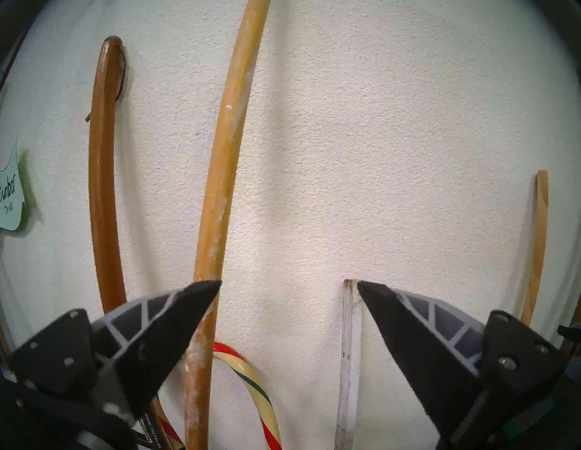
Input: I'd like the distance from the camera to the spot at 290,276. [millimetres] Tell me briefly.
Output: Around 309mm.
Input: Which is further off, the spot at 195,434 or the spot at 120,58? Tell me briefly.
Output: The farther one is the spot at 120,58.
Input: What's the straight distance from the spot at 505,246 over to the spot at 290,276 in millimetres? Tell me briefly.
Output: Estimated: 342mm.
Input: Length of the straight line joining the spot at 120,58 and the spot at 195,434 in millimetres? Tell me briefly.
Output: About 452mm.
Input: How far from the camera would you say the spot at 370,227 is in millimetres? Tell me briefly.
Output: About 295mm from the camera.
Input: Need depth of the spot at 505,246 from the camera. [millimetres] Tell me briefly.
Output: About 301mm from the camera.
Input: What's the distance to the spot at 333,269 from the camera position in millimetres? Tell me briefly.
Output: Depth: 306mm.
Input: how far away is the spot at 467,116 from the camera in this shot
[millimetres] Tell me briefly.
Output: Maybe 266mm.
